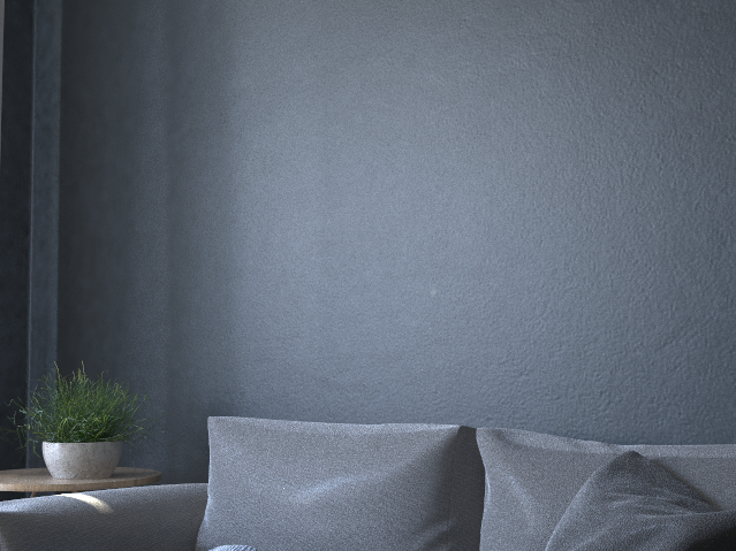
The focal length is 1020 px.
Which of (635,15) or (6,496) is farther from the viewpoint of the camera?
(6,496)

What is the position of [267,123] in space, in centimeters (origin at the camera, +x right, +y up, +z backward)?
(-31, 47, -318)

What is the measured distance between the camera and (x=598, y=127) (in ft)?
8.03

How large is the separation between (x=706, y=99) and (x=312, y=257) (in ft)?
3.96

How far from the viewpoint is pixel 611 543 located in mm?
1631

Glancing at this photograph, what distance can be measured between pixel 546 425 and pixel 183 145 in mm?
1632

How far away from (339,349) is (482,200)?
0.62 meters

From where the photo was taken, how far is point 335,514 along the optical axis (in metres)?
2.36

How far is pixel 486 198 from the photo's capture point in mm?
2635

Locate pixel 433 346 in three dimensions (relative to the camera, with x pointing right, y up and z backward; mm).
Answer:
(173, -189, -2709)

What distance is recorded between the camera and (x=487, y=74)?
266 cm

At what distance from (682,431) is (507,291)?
0.55m

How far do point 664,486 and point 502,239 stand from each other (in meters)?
0.89

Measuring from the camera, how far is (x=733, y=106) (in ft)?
7.37

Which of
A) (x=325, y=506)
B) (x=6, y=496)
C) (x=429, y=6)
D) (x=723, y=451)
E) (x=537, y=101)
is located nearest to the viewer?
(x=723, y=451)

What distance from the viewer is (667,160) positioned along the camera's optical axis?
233cm

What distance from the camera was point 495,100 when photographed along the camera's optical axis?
2.64 metres

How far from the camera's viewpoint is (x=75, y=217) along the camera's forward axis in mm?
3819

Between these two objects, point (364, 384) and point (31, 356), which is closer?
point (364, 384)

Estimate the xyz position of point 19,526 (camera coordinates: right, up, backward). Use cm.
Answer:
(-84, -61, -241)

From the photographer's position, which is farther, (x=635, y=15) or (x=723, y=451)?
(x=635, y=15)

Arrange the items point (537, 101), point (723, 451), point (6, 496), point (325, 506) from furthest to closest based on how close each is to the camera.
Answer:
1. point (6, 496)
2. point (537, 101)
3. point (325, 506)
4. point (723, 451)

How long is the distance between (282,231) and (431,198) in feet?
1.83
